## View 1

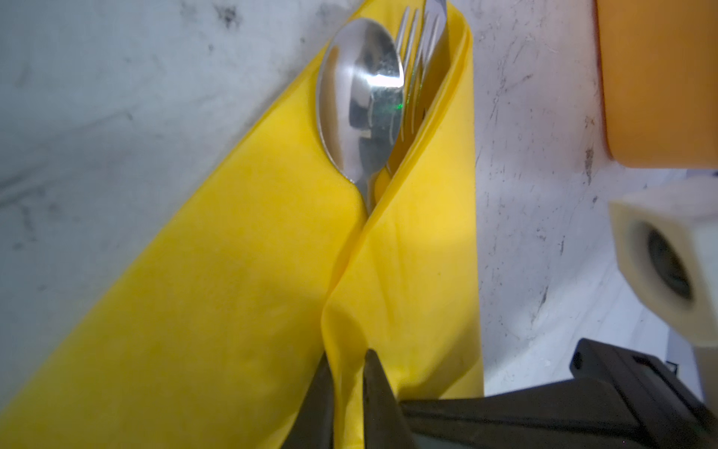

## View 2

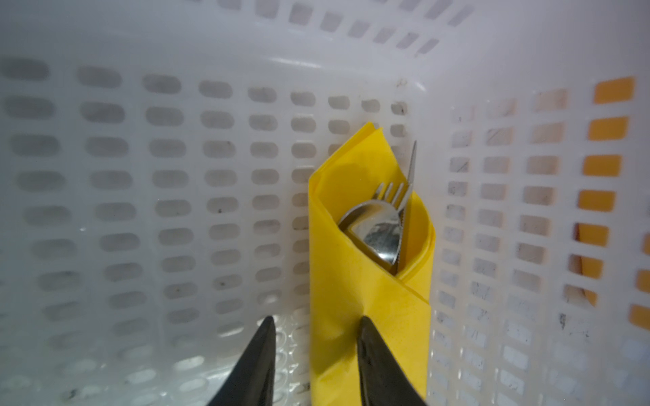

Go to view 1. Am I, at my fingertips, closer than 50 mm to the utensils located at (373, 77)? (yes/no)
no
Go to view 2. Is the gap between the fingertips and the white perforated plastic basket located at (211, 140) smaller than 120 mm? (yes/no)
yes
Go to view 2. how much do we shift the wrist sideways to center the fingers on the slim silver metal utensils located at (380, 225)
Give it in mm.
right by 26 mm
